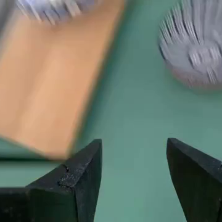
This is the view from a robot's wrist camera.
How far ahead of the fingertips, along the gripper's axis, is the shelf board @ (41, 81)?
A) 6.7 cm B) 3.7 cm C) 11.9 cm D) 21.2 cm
D
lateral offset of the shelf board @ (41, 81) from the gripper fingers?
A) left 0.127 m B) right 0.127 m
A
